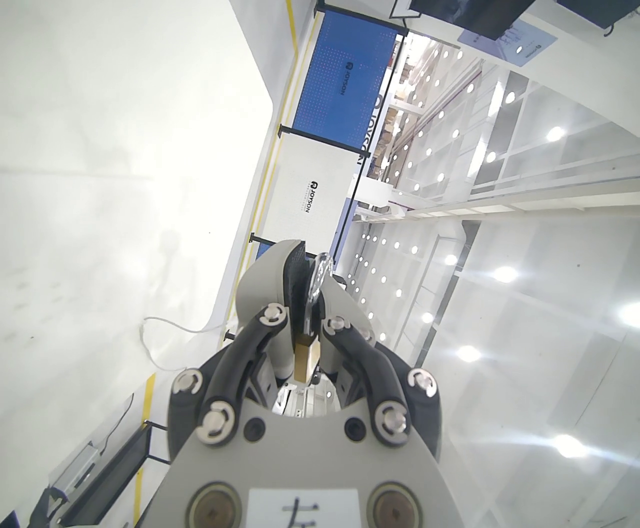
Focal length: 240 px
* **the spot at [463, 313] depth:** 4.5 m.
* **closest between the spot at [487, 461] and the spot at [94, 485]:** The spot at [94, 485].
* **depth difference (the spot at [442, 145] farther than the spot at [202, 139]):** 5.1 m.
